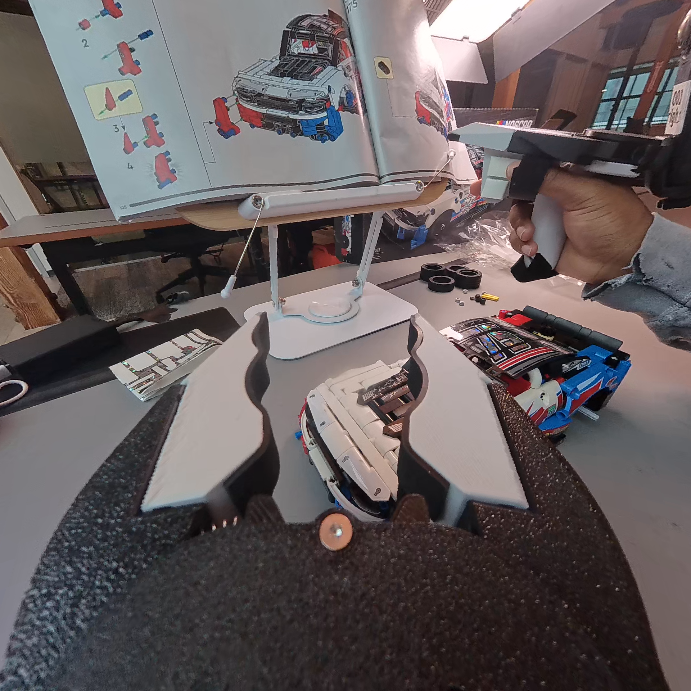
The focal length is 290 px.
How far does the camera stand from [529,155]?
238 mm

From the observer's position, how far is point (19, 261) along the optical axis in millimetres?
1707

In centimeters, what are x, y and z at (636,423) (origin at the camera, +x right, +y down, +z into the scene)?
(24.5, 6.6, 24.4)

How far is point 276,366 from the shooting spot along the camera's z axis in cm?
32.7

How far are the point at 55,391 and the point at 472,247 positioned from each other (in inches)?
28.01

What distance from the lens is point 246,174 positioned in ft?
0.849

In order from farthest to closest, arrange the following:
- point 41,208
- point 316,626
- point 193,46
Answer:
point 41,208
point 193,46
point 316,626

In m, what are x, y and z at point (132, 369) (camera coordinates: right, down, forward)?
(-0.232, 0.026, 0.316)

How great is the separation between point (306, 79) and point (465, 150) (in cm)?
27.3

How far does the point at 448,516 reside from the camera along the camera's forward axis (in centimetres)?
6.8

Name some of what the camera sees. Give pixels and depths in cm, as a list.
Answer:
- white stand (329, 317): 40.4 cm
- open instruction booklet (239, 93): 25.5 cm
- sticker sheet (164, 364): 32.0 cm

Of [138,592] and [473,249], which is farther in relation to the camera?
[473,249]

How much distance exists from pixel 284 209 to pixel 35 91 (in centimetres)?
378.7

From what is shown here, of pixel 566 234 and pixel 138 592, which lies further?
pixel 566 234

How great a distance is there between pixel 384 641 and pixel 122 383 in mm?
364

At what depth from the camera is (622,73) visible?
14.338 feet

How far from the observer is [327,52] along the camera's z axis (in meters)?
0.279

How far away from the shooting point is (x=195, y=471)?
0.216 ft
